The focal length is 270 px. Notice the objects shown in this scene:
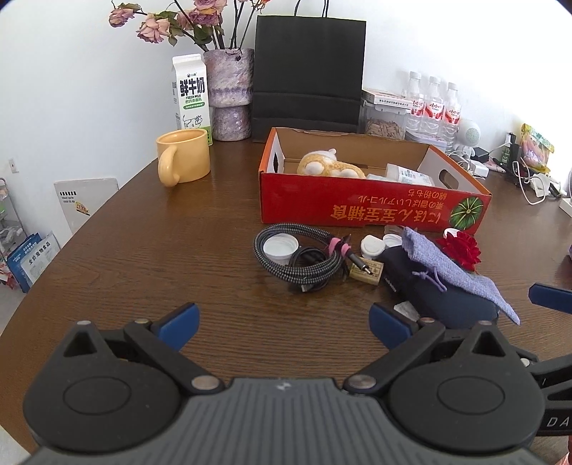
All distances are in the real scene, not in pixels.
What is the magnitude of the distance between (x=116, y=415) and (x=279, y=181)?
11.04 inches

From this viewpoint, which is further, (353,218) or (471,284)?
(353,218)

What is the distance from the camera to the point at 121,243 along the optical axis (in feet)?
0.983

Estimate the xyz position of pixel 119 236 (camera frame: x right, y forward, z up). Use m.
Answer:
(-0.222, 0.311, 0.004)

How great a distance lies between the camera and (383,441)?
0.127 ft

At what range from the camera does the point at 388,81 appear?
593 millimetres

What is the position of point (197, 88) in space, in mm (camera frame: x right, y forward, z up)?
(-196, 514, 341)

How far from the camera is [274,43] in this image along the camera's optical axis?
0.488m

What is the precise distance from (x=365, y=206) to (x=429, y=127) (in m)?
0.498

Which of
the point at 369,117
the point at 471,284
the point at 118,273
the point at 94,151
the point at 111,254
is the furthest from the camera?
the point at 94,151

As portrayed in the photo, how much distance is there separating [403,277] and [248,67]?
571 mm

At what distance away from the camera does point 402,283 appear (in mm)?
226

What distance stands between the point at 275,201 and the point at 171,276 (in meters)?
0.147

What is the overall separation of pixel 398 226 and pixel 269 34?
505 mm

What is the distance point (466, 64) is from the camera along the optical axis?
1.685 feet

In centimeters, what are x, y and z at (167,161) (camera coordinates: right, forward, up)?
(-17.9, 36.9, 11.8)

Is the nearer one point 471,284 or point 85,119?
point 471,284

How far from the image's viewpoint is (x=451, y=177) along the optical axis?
0.396m

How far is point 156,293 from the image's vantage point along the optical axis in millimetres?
239

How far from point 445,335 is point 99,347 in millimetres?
120

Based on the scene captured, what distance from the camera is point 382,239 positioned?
304mm

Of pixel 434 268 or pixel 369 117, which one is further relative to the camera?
pixel 369 117

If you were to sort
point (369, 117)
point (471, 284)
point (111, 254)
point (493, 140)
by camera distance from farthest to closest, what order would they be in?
1. point (493, 140)
2. point (369, 117)
3. point (111, 254)
4. point (471, 284)
